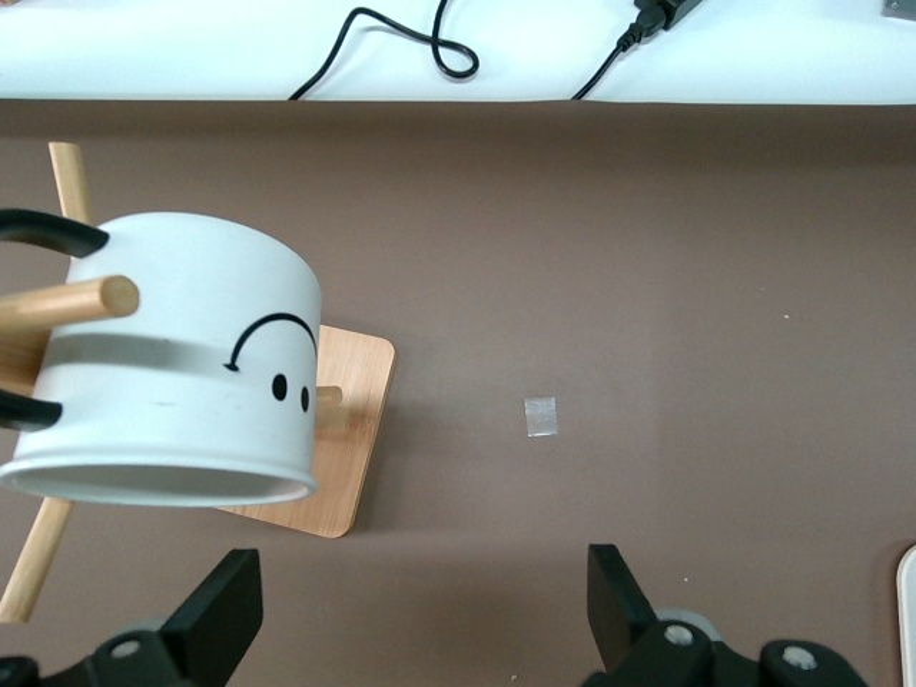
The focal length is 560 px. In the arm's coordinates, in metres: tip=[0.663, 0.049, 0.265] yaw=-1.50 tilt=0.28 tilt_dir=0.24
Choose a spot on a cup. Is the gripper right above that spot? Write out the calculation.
Cup: at (182, 401)
Spot straight below the gripper: (468, 496)
Error right in the image ≈ -0.070 m
Error up in the image ≈ 0.046 m
Image right, in the arm's axes = (cos(yaw), sin(yaw)) = (cos(-1.50), sin(-1.50)) = (0.071, -0.997)
Image up, in the arm's axes = (-sin(yaw), cos(yaw)) = (0.997, 0.071)
Move = error right × image right + error up × image up = -0.070 × (0.071, -0.997) + 0.046 × (0.997, 0.071) = (0.041, 0.073) m
Target = tip + move = (0.663, 0.049) + (0.041, 0.073) = (0.704, 0.122) m
Length of the move = √(0.041² + 0.073²) = 0.084 m
Lined up (within 0.02 m)? 0.084 ≥ 0.02, so no
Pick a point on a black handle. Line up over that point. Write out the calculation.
Black handle: at (52, 232)
Spot straight below the gripper: (468, 496)
Error right in the image ≈ -0.105 m
Error up in the image ≈ 0.096 m
Image right, in the arm's axes = (cos(yaw), sin(yaw)) = (cos(-1.50), sin(-1.50)) = (0.071, -0.997)
Image up, in the arm's axes = (-sin(yaw), cos(yaw)) = (0.997, 0.071)
Move = error right × image right + error up × image up = -0.105 × (0.071, -0.997) + 0.096 × (0.997, 0.071) = (0.088, 0.112) m
Target = tip + move = (0.663, 0.049) + (0.088, 0.112) = (0.751, 0.161) m
Length of the move = √(0.088² + 0.112²) = 0.142 m
Lined up already (within 0.02 m)? 0.142 ≥ 0.02, so no
